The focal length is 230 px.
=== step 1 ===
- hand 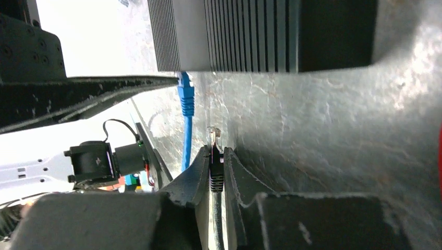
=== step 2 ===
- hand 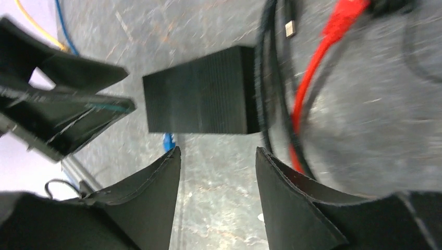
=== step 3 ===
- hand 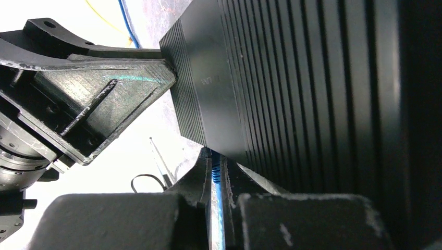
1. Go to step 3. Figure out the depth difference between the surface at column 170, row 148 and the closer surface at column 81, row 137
9.9 inches
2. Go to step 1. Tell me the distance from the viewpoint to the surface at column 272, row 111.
4.2 inches
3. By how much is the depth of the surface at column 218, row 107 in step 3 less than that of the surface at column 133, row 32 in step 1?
11.9 inches
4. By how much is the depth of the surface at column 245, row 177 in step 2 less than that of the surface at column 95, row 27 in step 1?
14.9 inches
